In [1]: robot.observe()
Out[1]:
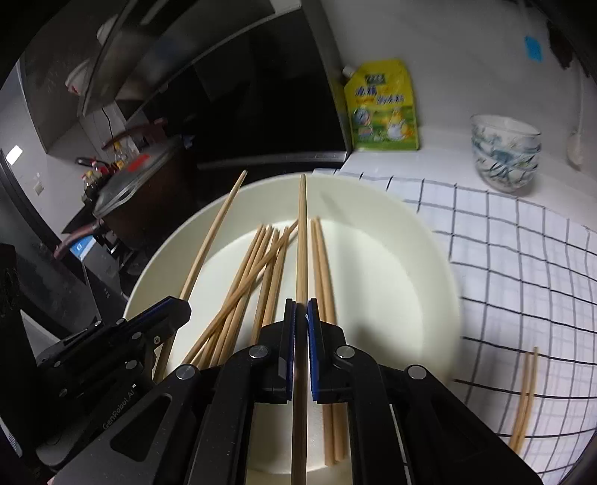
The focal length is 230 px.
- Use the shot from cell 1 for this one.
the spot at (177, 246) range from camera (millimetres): 244
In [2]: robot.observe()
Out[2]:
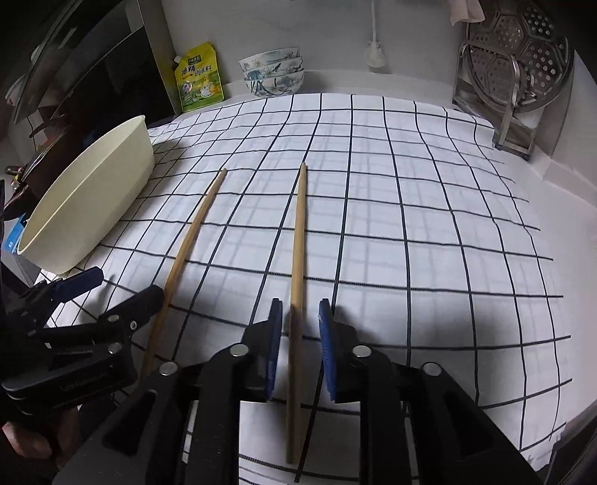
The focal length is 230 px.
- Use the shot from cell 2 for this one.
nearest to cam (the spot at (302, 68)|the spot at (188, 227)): spot at (188, 227)
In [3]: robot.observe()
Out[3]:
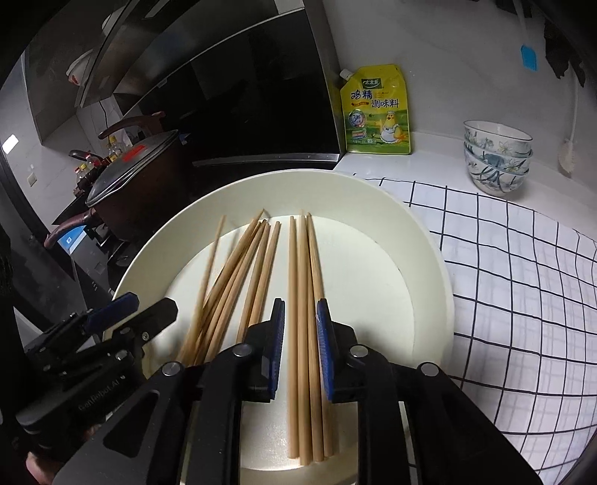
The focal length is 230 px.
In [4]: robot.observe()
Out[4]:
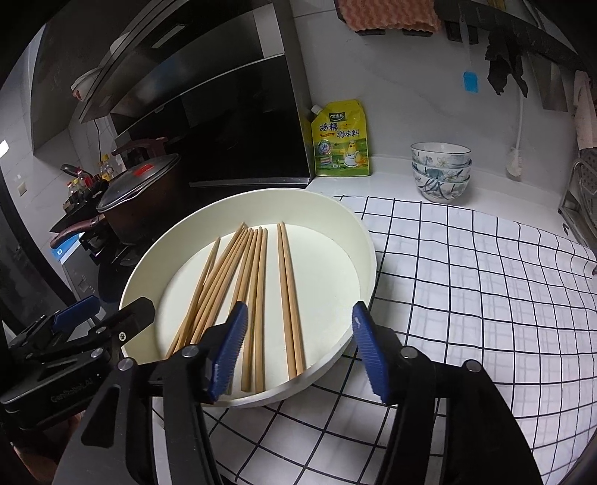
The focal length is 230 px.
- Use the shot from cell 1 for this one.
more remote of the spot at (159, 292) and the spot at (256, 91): spot at (256, 91)
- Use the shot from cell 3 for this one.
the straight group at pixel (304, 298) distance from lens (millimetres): 189
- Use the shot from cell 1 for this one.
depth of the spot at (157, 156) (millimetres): 243
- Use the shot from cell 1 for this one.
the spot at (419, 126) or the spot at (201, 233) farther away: spot at (419, 126)
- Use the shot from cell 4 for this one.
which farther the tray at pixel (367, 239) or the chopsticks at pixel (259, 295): chopsticks
